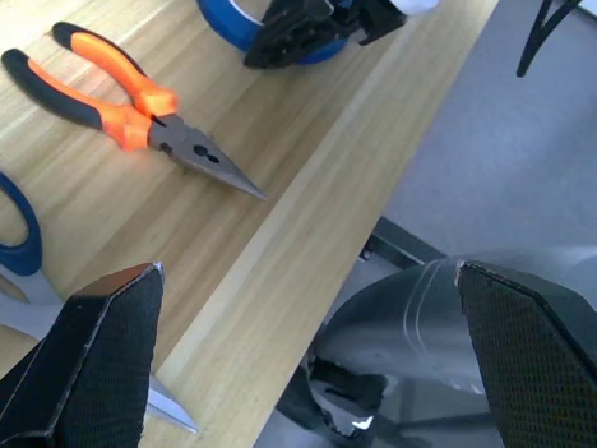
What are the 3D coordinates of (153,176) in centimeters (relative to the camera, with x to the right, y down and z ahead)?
(-7.7, -2.5, 26.5)

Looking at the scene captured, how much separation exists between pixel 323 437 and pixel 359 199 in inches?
27.55

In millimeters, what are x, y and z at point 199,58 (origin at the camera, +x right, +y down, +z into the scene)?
(-62, -104, 314)

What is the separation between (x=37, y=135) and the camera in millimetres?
256

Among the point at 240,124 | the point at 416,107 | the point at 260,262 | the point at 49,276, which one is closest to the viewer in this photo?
the point at 49,276

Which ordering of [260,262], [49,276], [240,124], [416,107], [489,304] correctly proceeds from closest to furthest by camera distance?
[489,304]
[49,276]
[260,262]
[240,124]
[416,107]

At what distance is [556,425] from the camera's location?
72 millimetres

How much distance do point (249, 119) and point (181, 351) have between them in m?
0.14

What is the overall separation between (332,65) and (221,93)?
0.279 ft

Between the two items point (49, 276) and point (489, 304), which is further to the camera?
point (49, 276)

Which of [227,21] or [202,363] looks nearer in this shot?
[202,363]

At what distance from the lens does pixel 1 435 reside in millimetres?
56

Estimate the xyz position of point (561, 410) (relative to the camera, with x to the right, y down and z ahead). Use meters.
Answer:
(0.036, 0.026, 0.071)

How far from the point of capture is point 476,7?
1.431 feet

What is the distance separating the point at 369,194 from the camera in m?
0.30

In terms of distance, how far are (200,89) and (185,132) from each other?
0.05 m

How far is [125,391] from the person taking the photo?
0.08m

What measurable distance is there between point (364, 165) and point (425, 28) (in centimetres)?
15.5

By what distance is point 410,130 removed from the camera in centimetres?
33.8

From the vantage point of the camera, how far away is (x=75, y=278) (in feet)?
0.75

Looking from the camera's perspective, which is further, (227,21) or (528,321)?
(227,21)

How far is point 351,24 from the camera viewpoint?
29.2cm

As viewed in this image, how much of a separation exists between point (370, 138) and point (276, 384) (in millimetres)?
167
